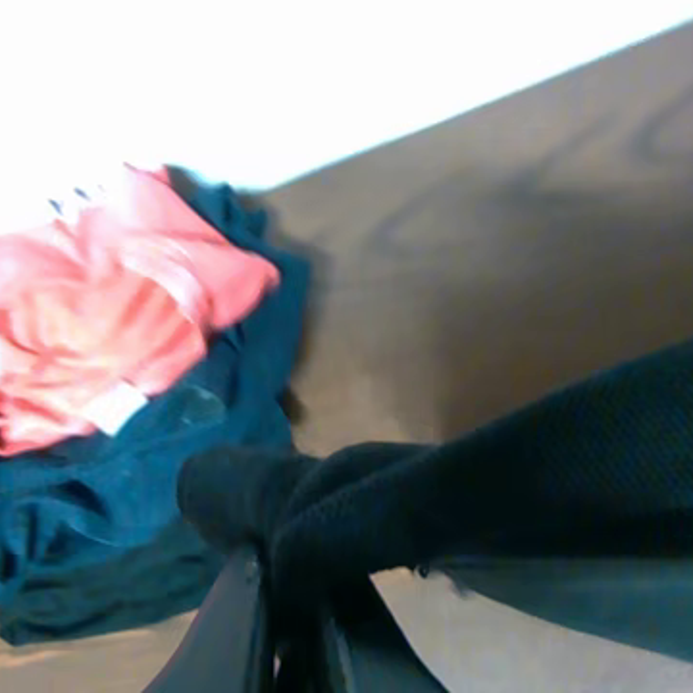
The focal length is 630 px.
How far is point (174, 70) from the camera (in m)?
0.46
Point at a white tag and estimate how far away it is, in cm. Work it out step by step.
Position in the image: (112, 407)
Edge pixels: (95, 424), (133, 388)
Size in pixels = √((133 − 95)² + (424 − 388)²) = 52 px
Real size ≈ 3.4 cm
Distance = focal length × real size / size in pixels = 630 × 3.4 / 52 = 41.2 cm
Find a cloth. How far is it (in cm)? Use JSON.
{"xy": [74, 314], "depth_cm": 41.3}
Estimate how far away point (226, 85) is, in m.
0.47
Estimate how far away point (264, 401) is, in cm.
40.6
